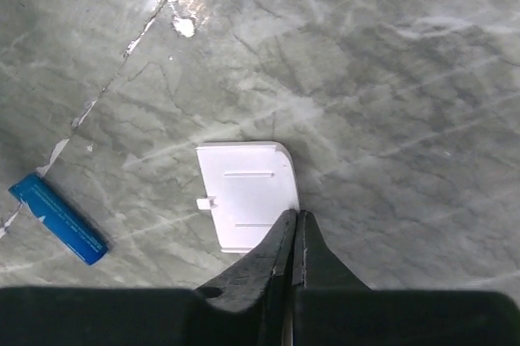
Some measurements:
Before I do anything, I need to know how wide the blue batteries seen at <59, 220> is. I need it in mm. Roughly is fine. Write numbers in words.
Twelve millimetres.

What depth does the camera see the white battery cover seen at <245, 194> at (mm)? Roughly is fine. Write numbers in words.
One hundred forty-seven millimetres.

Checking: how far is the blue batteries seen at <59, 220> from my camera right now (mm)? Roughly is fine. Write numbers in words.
One hundred fifty-four millimetres.

